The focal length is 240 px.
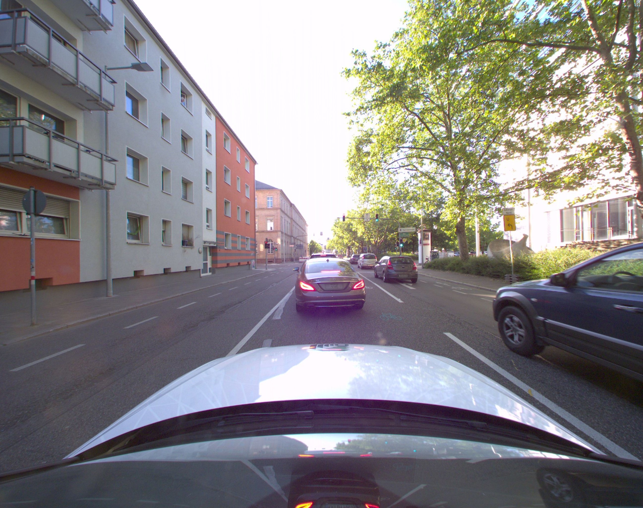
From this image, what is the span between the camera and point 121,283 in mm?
10071

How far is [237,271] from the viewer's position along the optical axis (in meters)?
22.6

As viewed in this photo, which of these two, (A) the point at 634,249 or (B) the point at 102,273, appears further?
(B) the point at 102,273

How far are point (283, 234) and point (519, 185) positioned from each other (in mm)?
38183

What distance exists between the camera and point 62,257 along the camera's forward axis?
25.4 ft

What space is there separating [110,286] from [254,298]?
5.52 metres

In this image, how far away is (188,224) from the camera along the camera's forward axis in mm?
14640

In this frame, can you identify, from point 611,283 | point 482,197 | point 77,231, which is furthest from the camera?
point 482,197

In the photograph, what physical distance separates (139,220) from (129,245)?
5.61 ft

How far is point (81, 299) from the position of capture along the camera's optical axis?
8.40m

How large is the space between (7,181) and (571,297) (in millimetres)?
12144

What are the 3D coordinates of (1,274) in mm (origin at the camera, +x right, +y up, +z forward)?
(-8436, -553, 6260)

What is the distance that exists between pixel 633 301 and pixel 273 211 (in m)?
45.0

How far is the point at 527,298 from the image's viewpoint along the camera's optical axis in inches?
137

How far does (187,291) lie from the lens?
421 inches

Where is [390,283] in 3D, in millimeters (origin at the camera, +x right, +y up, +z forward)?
(3367, -1576, 12582)

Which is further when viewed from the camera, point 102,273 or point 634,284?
point 102,273

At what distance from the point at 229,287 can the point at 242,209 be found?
13483 millimetres

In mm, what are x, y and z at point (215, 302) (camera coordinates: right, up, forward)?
(-3832, -1709, 8326)

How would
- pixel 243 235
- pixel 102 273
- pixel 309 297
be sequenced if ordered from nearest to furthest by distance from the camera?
pixel 309 297, pixel 102 273, pixel 243 235

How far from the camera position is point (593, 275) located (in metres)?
2.96

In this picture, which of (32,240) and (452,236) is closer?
(32,240)

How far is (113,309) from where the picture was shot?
723cm
